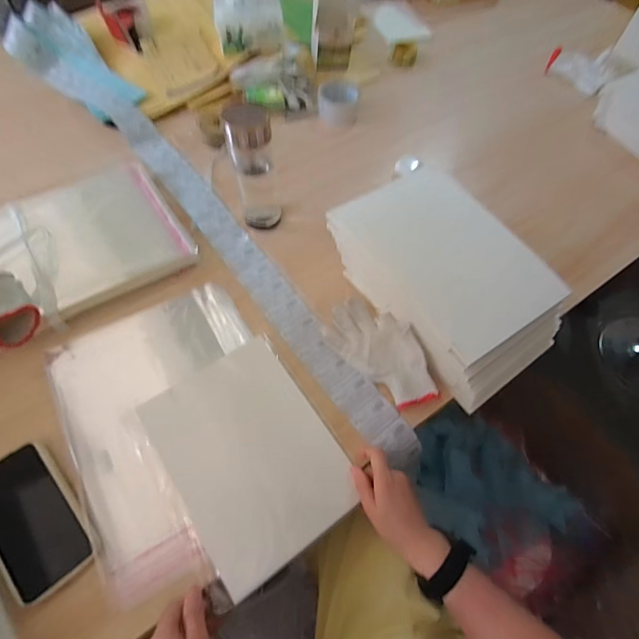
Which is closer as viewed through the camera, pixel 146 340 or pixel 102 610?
pixel 102 610

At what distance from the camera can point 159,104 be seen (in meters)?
0.796

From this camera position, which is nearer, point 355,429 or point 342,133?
point 355,429

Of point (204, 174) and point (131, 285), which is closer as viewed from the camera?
point (131, 285)

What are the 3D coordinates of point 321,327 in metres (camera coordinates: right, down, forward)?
(0.005, 0.014, 0.559)

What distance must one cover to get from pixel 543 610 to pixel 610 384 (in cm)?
94.9

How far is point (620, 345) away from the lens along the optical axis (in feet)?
4.462

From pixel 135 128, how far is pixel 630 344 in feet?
5.612

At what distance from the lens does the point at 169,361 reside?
54.0 cm

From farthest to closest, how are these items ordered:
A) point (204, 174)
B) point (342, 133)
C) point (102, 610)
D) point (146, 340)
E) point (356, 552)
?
point (342, 133), point (204, 174), point (146, 340), point (356, 552), point (102, 610)

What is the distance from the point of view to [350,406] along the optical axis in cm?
50.3

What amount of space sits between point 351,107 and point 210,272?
494 millimetres

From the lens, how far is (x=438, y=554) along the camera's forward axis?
385 millimetres

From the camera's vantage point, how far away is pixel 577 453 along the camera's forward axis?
89.4 cm

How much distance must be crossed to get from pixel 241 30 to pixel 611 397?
1.697 m

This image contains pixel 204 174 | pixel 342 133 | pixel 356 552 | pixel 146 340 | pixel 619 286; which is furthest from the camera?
pixel 619 286

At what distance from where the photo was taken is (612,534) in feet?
2.671

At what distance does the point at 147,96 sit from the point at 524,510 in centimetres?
128.5

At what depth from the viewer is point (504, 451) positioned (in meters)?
0.977

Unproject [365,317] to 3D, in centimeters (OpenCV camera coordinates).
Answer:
(7.0, -0.1, 54.8)

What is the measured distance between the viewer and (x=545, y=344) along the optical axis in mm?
537

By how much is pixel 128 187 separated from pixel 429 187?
503mm

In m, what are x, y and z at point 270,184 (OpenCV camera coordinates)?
(-0.076, -0.213, 0.610)
